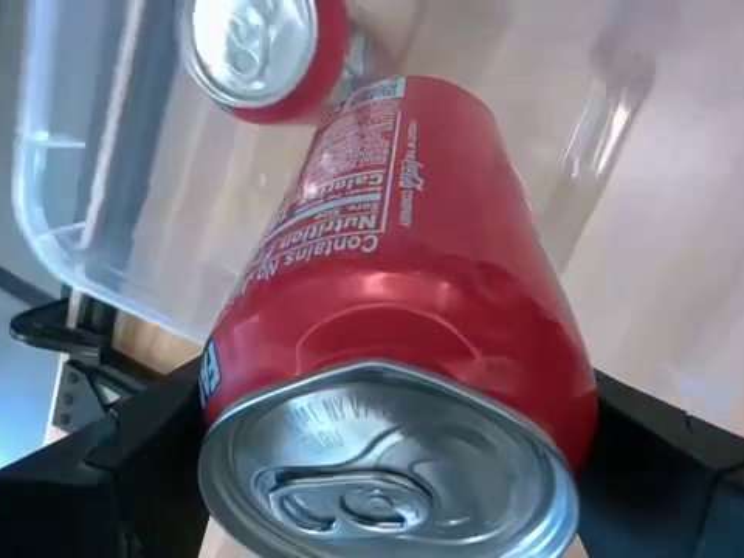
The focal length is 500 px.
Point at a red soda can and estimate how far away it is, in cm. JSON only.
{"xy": [400, 400], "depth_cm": 6.6}
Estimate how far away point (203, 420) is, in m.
0.082
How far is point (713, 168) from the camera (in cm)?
25.5
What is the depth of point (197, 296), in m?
0.361
